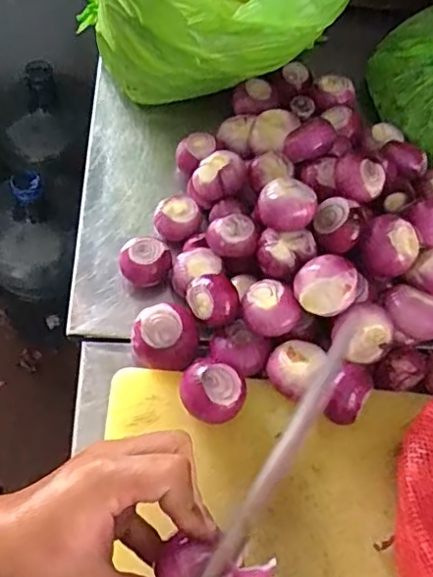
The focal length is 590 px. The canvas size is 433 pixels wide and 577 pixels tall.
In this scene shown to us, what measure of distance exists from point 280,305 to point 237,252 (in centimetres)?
7.1

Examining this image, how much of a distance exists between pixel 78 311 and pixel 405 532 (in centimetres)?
33.3

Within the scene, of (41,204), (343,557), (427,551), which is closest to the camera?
(427,551)

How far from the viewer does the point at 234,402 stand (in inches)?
19.17

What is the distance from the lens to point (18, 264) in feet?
3.540

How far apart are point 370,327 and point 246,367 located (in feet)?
0.355

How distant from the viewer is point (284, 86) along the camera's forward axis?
0.681 m

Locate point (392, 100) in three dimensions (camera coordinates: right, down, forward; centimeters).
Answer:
(18.9, -20.5, 66.1)

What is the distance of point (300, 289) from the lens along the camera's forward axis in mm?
499

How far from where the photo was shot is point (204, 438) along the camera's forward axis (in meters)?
0.523

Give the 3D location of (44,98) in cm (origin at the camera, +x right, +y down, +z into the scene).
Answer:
(-35.5, -39.3, 117.9)

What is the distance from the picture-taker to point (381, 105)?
26.55 inches

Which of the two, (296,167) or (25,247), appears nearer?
(296,167)

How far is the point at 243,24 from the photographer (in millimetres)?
524

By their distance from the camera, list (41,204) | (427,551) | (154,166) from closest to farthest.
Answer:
1. (427,551)
2. (154,166)
3. (41,204)

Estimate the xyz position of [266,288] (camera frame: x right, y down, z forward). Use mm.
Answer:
(43, -1, 526)

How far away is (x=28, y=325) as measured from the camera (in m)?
1.304

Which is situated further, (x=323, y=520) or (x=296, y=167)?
(x=296, y=167)

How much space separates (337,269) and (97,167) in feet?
0.986

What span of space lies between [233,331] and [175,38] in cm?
28.1

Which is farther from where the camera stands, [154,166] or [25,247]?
[25,247]

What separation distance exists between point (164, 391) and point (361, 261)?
0.681 ft

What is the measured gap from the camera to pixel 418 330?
1.686 feet
